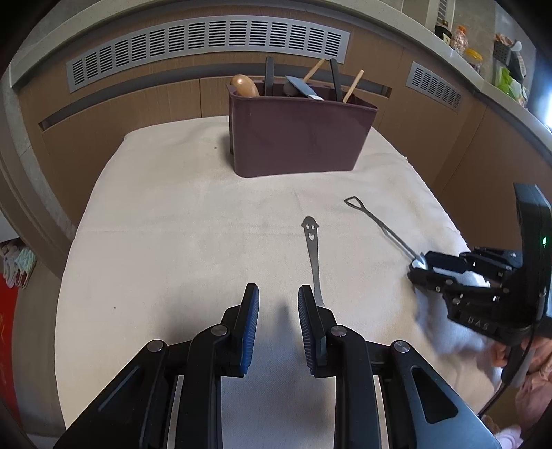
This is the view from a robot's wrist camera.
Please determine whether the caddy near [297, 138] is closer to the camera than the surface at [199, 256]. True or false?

false

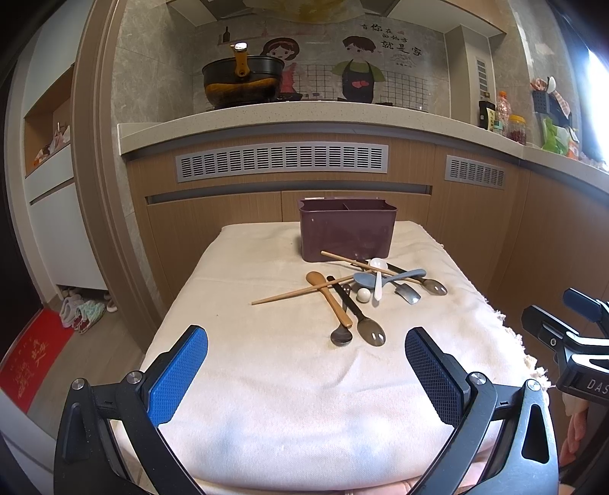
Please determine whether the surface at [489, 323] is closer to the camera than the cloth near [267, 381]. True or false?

false

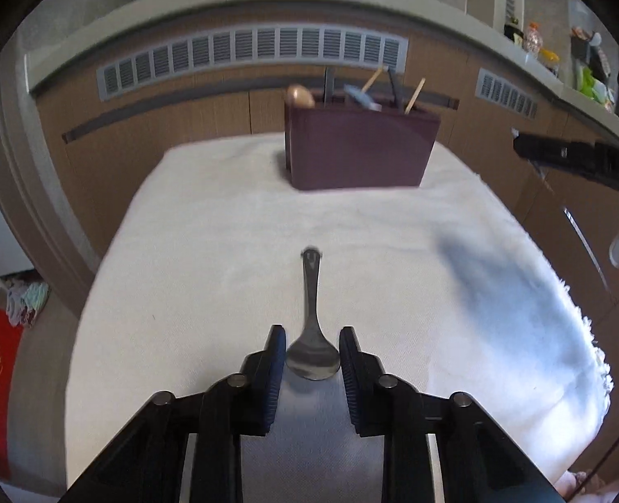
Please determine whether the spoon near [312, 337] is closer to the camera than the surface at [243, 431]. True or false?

false

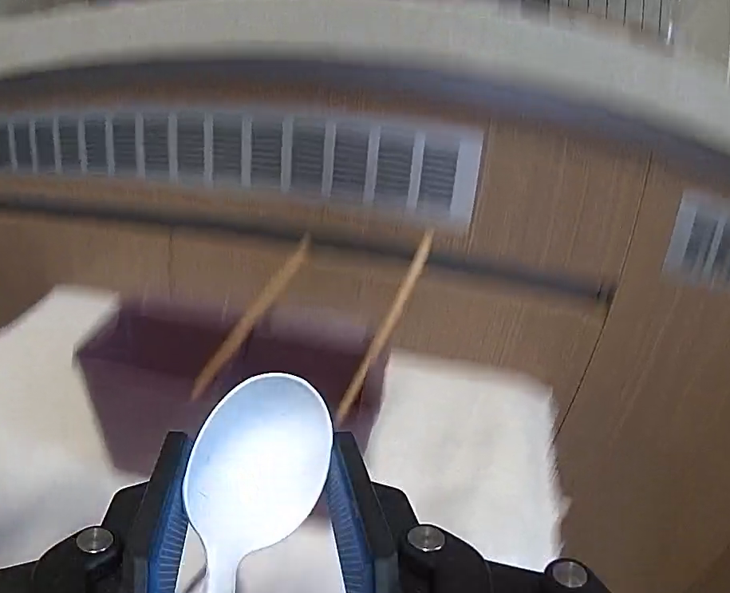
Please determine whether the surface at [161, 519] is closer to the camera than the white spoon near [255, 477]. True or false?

true

